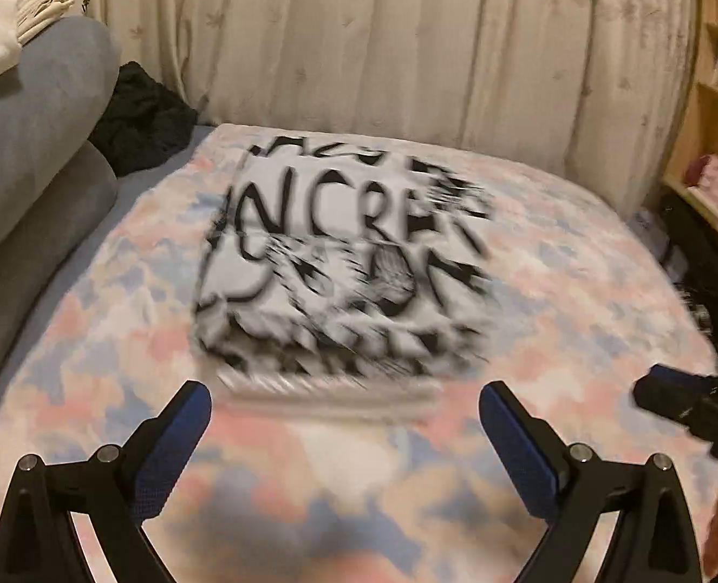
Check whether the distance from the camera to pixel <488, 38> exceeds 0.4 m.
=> Yep.
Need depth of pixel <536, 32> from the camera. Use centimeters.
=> 94.3 cm.
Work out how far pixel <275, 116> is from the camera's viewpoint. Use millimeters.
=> 1255 mm.
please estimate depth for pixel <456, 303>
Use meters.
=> 0.328 m.
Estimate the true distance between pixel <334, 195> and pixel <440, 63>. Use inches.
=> 45.2 in.
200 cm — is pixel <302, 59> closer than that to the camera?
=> Yep.
